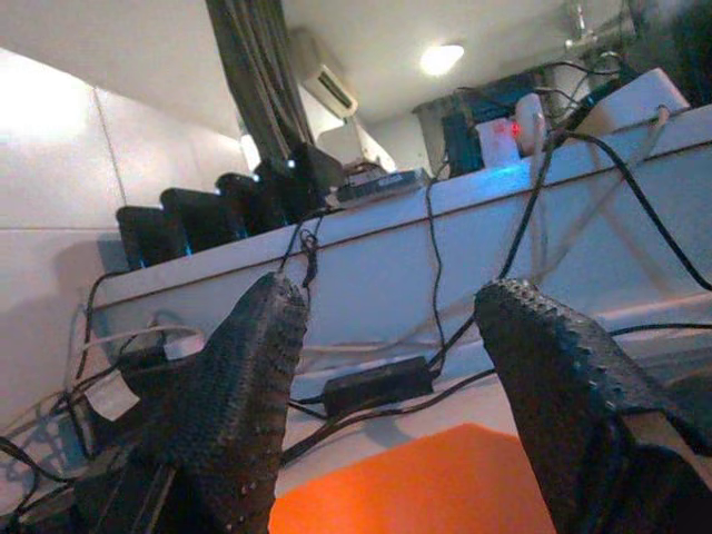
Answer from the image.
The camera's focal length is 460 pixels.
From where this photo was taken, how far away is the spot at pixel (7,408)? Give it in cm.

approx. 53.8 cm

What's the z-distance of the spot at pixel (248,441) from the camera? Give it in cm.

approx. 6.6 cm

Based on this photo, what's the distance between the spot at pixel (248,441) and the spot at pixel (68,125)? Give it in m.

approx. 0.849 m

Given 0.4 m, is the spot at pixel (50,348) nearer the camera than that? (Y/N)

N

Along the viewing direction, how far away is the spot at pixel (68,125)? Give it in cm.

approx. 72.7 cm

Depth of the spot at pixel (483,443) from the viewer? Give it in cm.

approx. 25.3 cm

